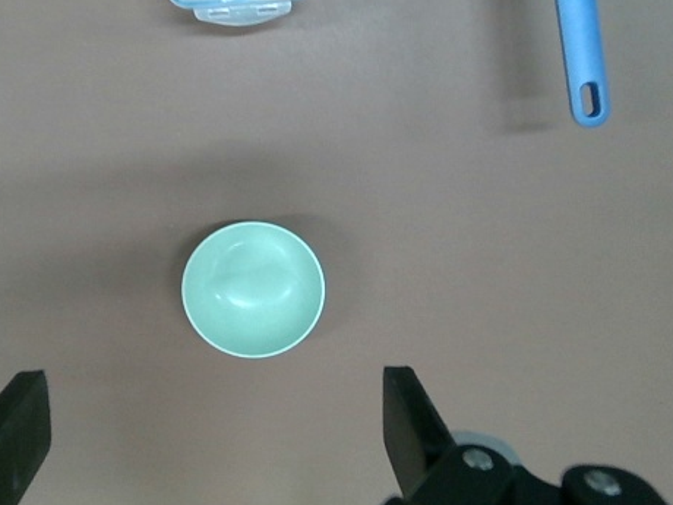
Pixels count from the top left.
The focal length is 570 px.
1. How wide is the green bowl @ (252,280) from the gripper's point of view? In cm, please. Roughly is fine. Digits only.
14
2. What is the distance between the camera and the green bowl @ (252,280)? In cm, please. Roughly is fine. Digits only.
57
